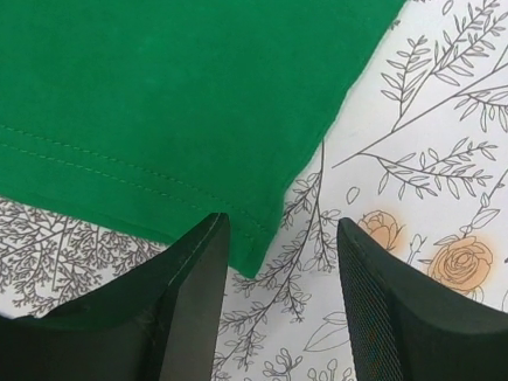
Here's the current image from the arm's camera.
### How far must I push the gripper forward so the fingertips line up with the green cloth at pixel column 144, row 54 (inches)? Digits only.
1.5

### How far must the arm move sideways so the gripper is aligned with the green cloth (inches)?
left 1.7

